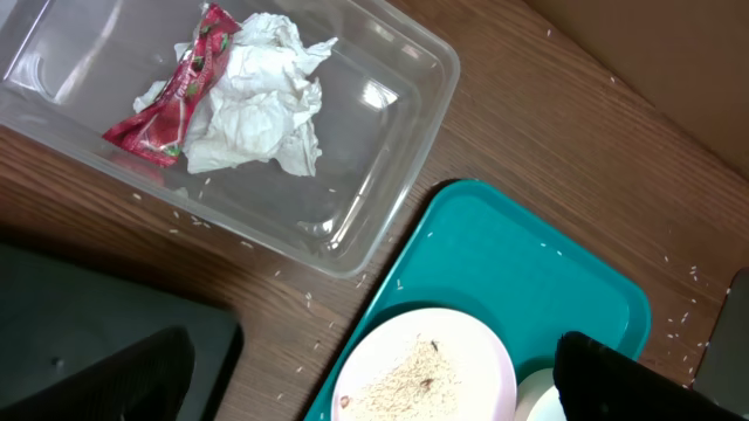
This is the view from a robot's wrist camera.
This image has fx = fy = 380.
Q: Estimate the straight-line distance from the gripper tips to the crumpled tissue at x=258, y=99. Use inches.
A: 10.1 in.
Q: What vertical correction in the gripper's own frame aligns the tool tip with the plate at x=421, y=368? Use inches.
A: Down 9.1 in.
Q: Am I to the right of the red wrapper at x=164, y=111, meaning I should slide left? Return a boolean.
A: True
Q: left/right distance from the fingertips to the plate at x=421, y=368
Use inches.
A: Right 1.8 in.
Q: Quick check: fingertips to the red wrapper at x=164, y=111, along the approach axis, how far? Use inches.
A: 8.4 in.
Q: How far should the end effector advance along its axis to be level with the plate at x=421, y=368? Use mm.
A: 197 mm.
